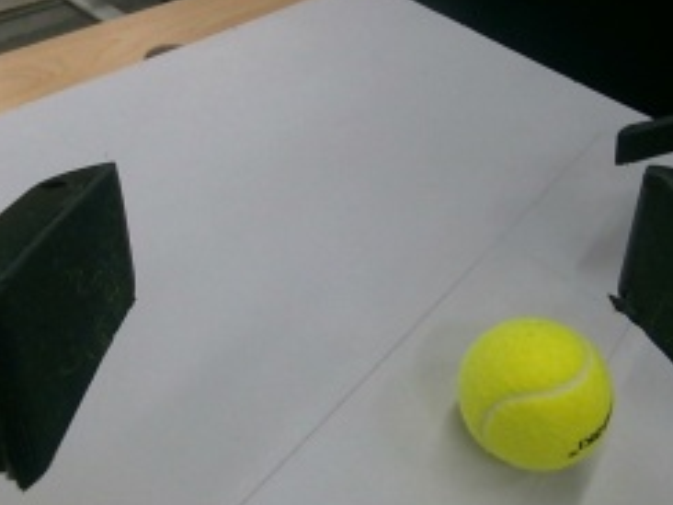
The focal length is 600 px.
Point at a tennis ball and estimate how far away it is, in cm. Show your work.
Location: (536, 395)
Endpoints: (464, 358), (604, 428)
Span in the image = √((604 - 464)² + (428 - 358)²) = 157 px
Actual span ≈ 6.4 cm
Distance = focal length × actual span / span in the image = 600 × 6.4 / 157 = 24.5 cm
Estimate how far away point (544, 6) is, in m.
1.121
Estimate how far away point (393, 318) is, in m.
0.330
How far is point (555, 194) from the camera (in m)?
0.436
